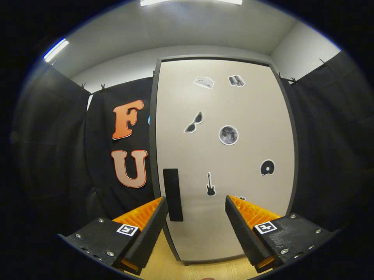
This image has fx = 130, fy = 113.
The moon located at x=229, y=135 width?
Looks like 4.7cm.
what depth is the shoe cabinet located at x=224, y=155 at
The camera is 27.4cm from the shoe cabinet located at x=224, y=155.
